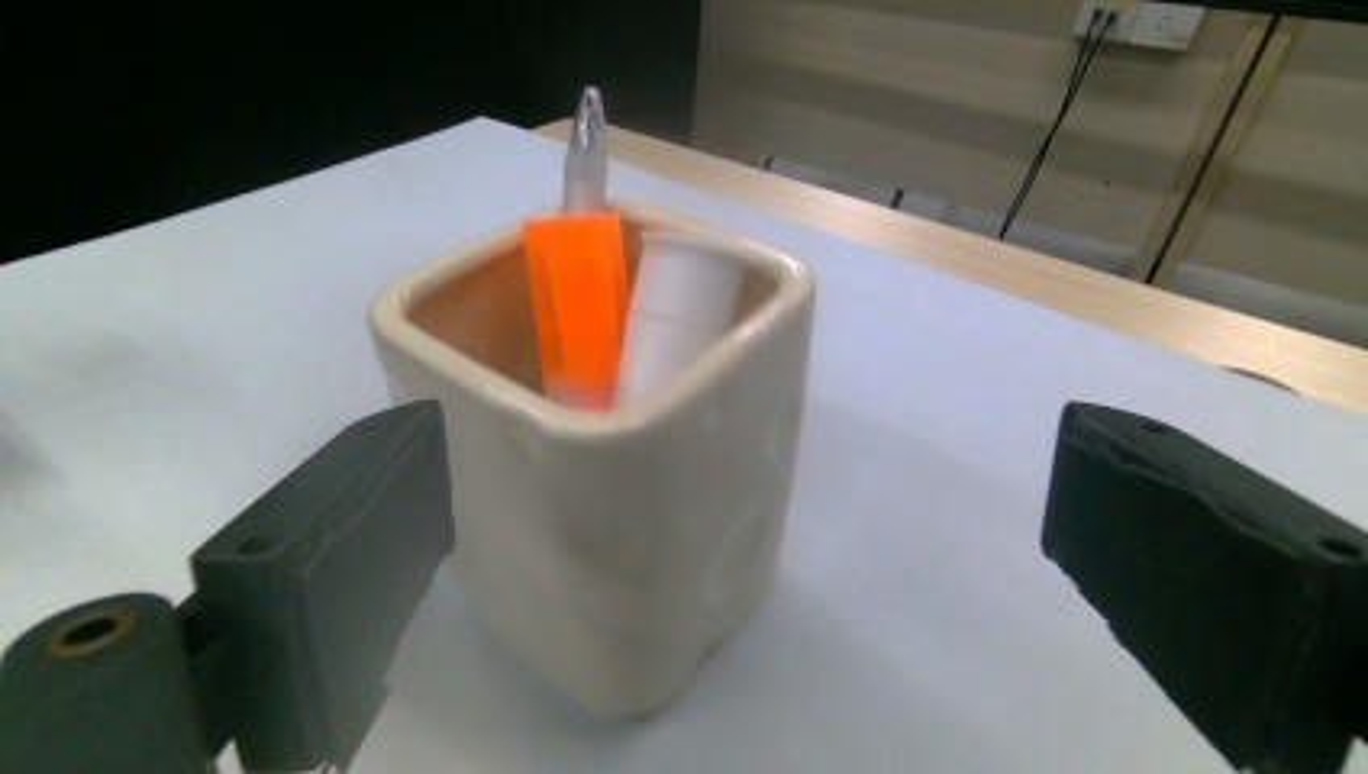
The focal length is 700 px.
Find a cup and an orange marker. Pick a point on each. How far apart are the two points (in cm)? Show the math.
Cup: pixel (604, 469), depth ≈ 12.4 cm
Orange marker: pixel (579, 304), depth ≈ 16.5 cm
Difference across the image ≈ 3.5 cm
Depth difference = 16.5 − 12.4 = 4.1 cm
Straight-line distance = √(difference across the image² + depth difference²) = √(3.5² + 4.1²) = 5.4 cm
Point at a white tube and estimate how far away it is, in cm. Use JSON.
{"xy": [679, 314], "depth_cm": 17.3}
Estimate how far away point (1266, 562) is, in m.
0.06
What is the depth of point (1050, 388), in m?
0.30
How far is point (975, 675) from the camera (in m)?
0.20
